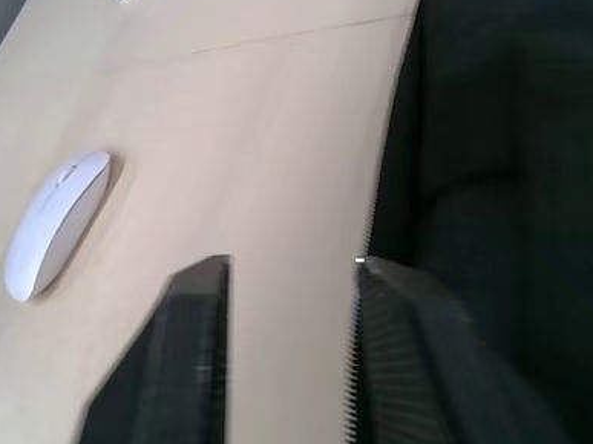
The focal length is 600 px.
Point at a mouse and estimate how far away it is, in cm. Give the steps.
Position in the image: (57, 225)
Edges: (10, 295), (99, 150)
Span in the image = √((99 − 10)² + (295 − 150)²) = 170 px
True span ≈ 10.9 cm
Depth = focal length × true span / span in the image = 600 × 10.9 / 170 = 38.5 cm
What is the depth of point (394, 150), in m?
0.214
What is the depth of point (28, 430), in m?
0.312
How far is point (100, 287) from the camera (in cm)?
33.5
